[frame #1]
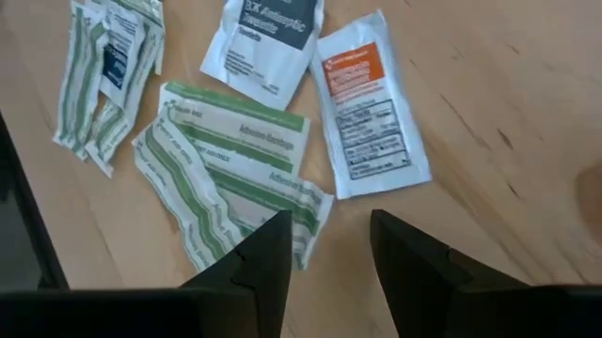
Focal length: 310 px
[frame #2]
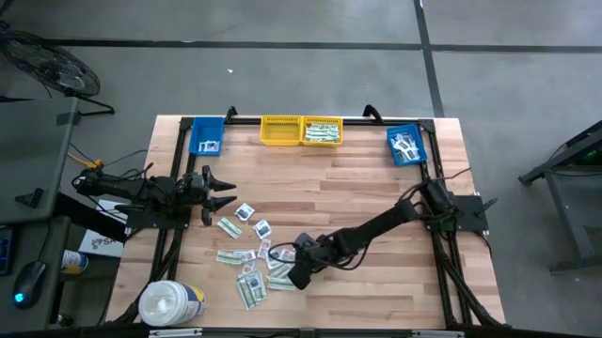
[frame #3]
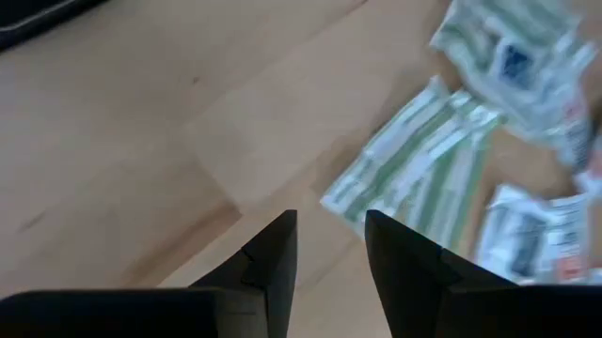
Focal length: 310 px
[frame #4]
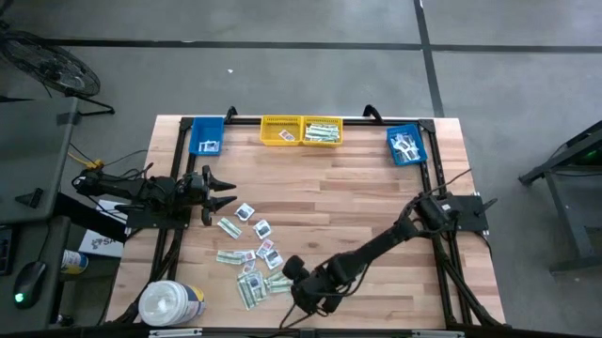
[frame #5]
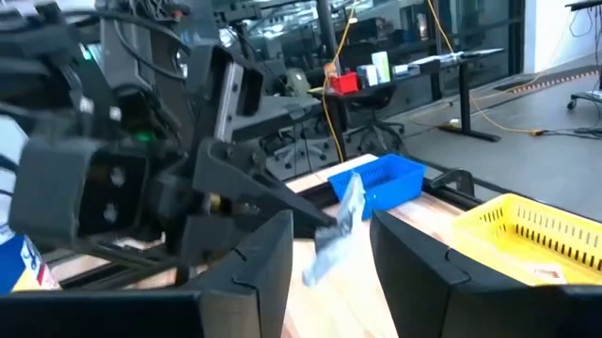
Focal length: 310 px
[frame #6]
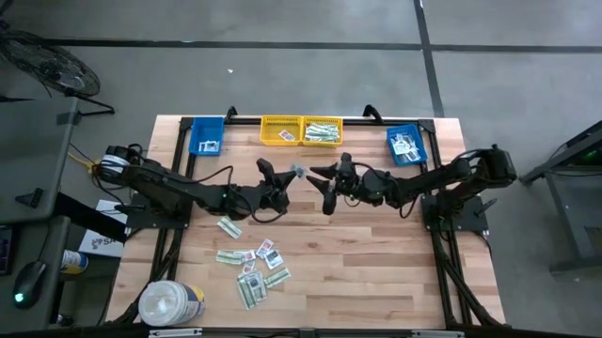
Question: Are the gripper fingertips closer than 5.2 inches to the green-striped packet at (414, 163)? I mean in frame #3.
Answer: Yes

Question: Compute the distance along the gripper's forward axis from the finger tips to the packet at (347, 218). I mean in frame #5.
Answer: About 1.3 inches

